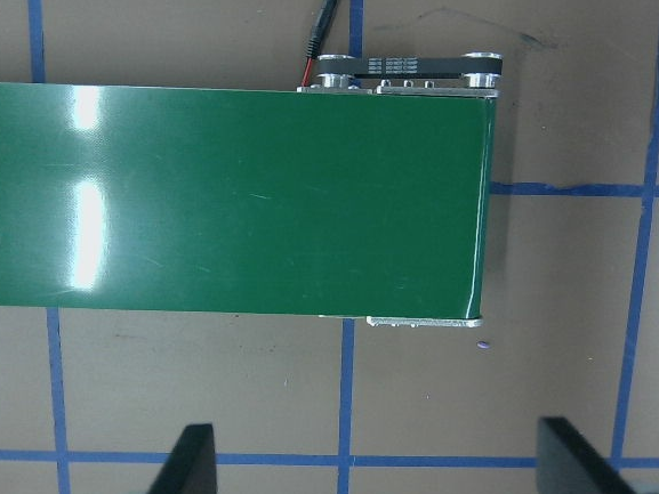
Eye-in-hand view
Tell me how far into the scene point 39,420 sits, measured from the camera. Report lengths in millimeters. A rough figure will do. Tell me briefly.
I'd estimate 459 millimeters.
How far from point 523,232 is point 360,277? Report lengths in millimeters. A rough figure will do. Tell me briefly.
roughly 153 millimeters
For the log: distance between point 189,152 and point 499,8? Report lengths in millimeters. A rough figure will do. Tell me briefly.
Roughly 255 millimeters.
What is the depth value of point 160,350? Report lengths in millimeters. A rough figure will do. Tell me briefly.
Around 447 millimeters.
